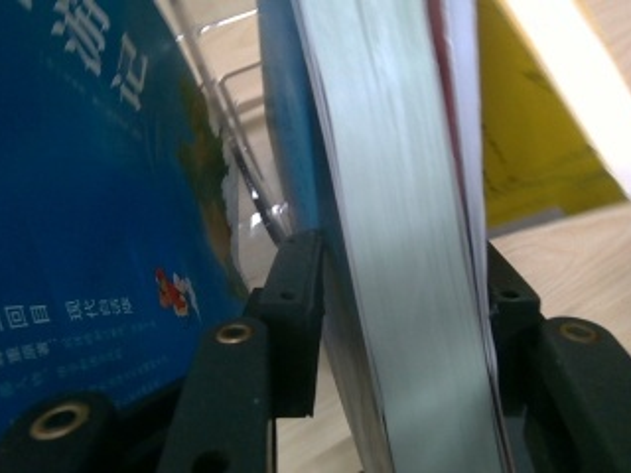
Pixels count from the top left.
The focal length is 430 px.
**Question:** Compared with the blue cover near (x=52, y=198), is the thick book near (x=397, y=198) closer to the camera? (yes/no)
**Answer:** yes

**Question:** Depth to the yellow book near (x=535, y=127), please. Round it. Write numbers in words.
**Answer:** four inches

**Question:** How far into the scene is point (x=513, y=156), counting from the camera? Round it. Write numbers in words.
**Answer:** four inches

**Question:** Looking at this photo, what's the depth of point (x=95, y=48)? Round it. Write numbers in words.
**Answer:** five inches

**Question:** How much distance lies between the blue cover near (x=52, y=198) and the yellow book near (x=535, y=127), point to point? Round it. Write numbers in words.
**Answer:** five inches

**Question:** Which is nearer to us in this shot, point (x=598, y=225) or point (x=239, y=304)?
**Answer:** point (x=239, y=304)

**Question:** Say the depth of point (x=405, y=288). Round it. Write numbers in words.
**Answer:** three inches

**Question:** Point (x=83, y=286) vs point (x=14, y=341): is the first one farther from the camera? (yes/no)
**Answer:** yes

